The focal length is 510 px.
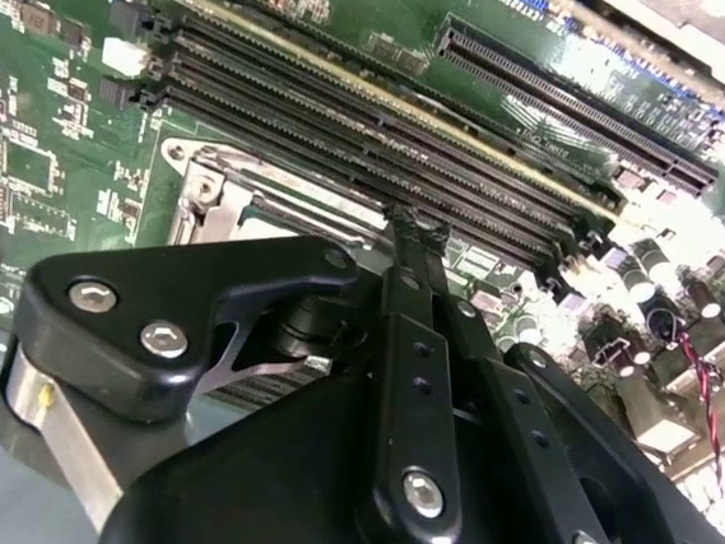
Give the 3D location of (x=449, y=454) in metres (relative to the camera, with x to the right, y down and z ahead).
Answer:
(0.012, 0.026, 0.070)

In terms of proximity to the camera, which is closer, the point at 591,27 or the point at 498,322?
the point at 591,27

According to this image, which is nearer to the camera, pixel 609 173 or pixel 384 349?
pixel 384 349

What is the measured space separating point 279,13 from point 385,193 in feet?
0.193

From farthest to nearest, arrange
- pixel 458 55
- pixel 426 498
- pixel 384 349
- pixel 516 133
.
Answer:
pixel 516 133 > pixel 458 55 > pixel 384 349 > pixel 426 498

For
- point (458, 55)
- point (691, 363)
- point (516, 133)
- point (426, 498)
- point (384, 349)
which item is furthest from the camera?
point (691, 363)

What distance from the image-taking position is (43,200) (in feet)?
0.584

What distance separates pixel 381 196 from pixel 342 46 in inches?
1.82

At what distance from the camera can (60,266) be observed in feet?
0.243

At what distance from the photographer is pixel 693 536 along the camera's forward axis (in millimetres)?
79

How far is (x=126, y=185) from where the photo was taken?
0.172m

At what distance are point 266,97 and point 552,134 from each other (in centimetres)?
8.4

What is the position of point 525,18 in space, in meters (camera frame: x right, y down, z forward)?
(0.043, -0.066, 0.132)

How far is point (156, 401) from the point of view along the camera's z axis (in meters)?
0.069

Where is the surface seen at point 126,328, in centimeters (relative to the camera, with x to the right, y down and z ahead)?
(-3.3, 0.8, 7.1)

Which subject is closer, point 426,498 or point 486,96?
point 426,498

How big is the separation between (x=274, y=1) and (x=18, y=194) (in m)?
0.116

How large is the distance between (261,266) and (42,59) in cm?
10.9

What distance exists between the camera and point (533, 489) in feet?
0.230

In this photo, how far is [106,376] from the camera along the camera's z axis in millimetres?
68

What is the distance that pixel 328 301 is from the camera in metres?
0.106

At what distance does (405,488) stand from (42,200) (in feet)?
0.569

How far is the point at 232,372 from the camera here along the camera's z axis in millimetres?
98
